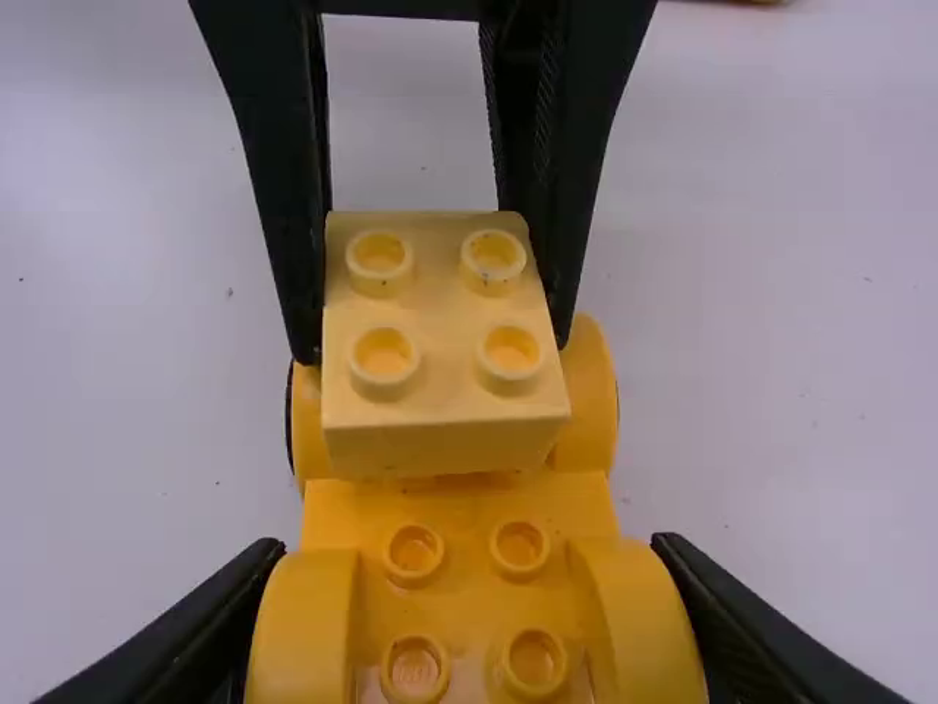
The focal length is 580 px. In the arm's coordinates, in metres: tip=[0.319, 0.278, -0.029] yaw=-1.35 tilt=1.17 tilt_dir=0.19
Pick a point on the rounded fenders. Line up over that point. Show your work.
Rounded fenders: at (304, 632)
Spot straight below the gripper: (474, 569)
Error right in the picture: about -0.023 m
Error up in the picture: about -0.015 m
Picture right, in the arm's axes = (cos(yaw), sin(yaw)) = (cos(-1.35), sin(-1.35)) = (0.219, -0.976)
Picture up, in the arm's axes = (-sin(yaw), cos(yaw)) = (0.976, 0.219)
Move = error right * picture right + error up * picture up = -0.023 * (0.219, -0.976) + (-0.015) * (0.976, 0.219) = (-0.020, 0.019) m
New position = tip + move = (0.319, 0.278) + (-0.020, 0.019) = (0.299, 0.297) m
Distance to move = sqrt((-0.020)^2 + 0.019^2) = 0.028 m
Lined up before moving (within 0.02 m)? 0.028 >= 0.02, so no
